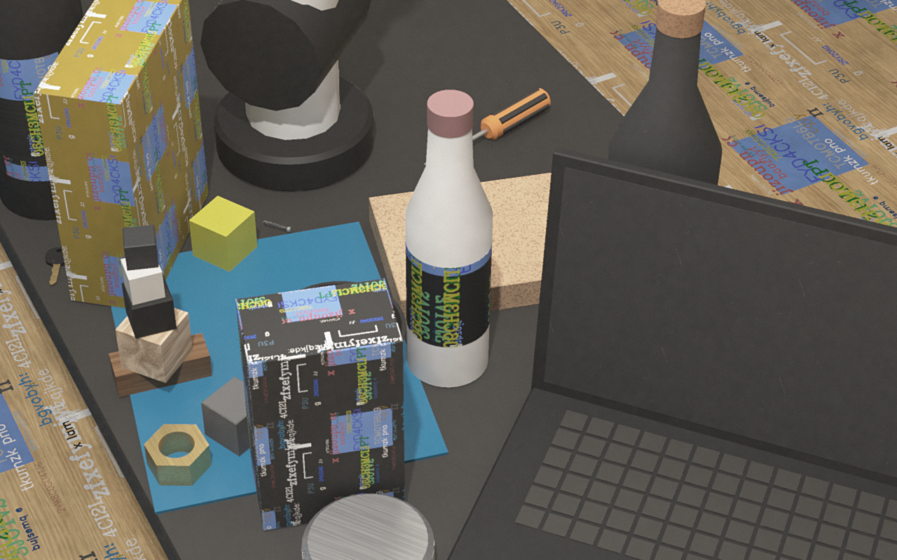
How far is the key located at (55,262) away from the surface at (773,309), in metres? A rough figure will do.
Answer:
0.6 metres.
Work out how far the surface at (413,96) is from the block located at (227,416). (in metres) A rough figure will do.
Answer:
0.4 metres.
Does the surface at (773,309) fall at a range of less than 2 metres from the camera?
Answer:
Yep.
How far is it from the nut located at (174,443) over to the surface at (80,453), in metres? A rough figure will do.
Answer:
0.9 metres.
